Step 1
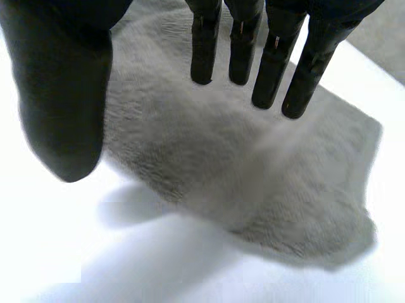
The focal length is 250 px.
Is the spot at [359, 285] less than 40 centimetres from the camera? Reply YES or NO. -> YES
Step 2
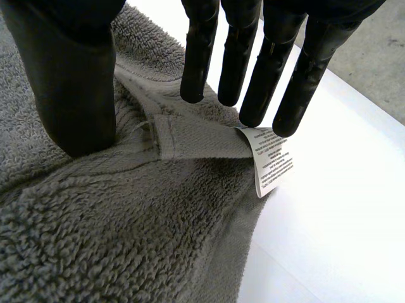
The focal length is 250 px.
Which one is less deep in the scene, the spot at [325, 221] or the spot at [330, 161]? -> the spot at [325, 221]
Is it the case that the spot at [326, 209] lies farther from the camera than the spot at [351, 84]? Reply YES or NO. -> NO
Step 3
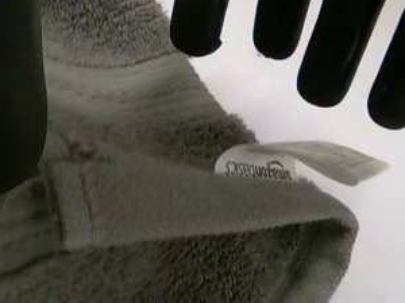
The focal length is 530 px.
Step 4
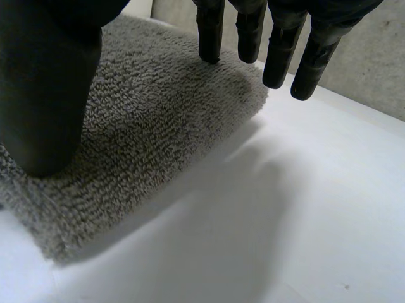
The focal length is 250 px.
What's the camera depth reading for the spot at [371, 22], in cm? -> 49.0 centimetres
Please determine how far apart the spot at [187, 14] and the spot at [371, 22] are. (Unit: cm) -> 50.1 centimetres
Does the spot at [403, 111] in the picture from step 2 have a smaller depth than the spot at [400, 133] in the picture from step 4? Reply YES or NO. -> NO
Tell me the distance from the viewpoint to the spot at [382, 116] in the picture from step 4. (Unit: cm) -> 49.4 centimetres
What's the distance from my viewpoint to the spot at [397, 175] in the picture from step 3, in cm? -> 34.4 centimetres
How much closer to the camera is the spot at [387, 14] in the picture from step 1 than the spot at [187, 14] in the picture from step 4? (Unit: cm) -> 22.8 centimetres
